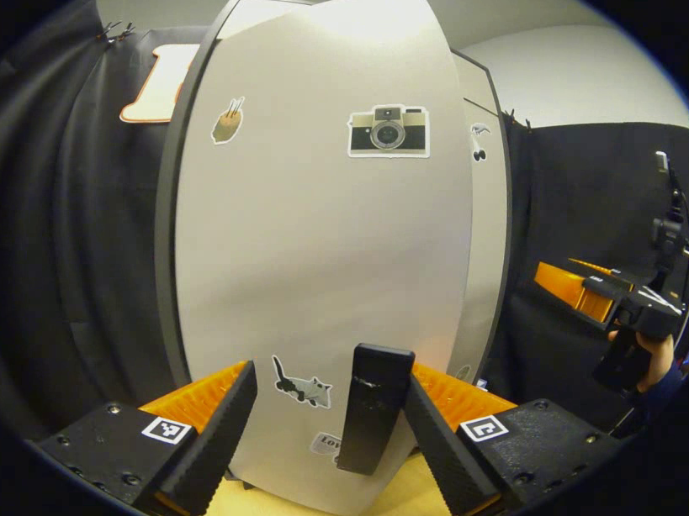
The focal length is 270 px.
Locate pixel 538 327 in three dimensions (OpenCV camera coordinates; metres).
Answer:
(0.563, 0.232, 0.605)

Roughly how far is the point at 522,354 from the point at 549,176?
61.4 cm

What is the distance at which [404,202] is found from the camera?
0.431 ft

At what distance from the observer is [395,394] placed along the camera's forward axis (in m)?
0.13

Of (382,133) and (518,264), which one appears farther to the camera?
(518,264)

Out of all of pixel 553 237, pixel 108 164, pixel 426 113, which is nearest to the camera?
pixel 426 113

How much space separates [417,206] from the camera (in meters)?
0.13

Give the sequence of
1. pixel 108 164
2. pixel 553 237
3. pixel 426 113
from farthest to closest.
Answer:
pixel 553 237
pixel 108 164
pixel 426 113

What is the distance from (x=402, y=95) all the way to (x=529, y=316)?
0.76 metres

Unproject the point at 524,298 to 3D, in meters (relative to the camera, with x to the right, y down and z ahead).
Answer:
(0.512, 0.136, 0.633)

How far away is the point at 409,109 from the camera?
123mm

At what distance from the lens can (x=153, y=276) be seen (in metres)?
0.52

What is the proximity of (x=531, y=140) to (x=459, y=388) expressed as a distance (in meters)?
1.03

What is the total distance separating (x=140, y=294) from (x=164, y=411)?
61.4cm

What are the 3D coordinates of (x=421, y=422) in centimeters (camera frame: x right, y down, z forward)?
(3.5, 8.2, 9.4)

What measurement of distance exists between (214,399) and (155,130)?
66.9 centimetres

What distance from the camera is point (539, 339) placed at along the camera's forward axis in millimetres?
598

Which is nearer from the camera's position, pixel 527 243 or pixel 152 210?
pixel 152 210

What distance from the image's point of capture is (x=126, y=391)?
50.3 centimetres

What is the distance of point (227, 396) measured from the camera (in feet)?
0.33

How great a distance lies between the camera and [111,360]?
479 millimetres

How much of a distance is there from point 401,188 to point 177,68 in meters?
0.75
